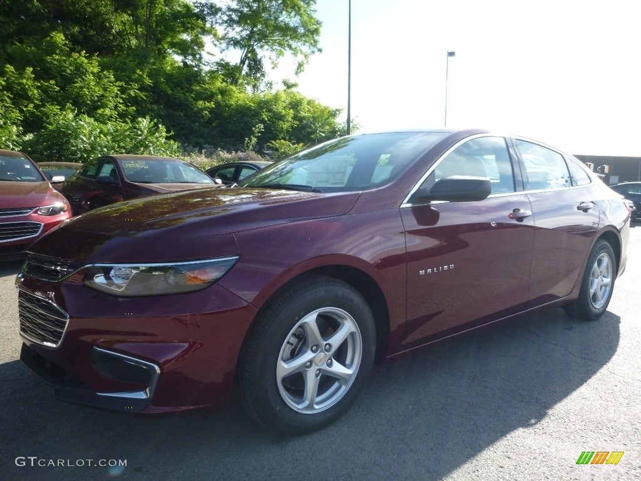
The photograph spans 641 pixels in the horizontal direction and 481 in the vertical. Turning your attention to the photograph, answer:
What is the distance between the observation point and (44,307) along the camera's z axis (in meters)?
2.47

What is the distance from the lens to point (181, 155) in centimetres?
2333

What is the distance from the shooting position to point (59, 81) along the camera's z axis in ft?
73.3

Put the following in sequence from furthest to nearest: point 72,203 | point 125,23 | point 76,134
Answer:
point 125,23 > point 76,134 > point 72,203

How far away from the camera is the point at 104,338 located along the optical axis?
2215mm

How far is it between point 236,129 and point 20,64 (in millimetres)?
10707

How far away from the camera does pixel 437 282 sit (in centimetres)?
308

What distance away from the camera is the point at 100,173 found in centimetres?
916

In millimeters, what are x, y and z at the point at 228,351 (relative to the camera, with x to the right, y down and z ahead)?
(-392, 475, 2322)

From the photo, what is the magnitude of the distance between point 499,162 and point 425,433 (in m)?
1.97

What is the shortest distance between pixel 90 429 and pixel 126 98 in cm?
2528

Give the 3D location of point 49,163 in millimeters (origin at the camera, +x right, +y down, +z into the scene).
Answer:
(-6036, -1706, 12094)

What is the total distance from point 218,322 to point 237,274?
0.22 m

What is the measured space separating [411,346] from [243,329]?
1.15 m

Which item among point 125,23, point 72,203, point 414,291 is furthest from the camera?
point 125,23

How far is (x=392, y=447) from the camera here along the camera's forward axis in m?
2.58

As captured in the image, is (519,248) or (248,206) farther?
(519,248)

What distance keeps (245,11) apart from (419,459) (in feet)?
117

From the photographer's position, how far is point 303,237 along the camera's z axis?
2.55m

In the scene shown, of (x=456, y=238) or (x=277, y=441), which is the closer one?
(x=277, y=441)

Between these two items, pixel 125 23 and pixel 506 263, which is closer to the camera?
pixel 506 263

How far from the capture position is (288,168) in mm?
3857

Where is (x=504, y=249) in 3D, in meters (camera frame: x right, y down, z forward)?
(1.17, 0.06, 3.47)
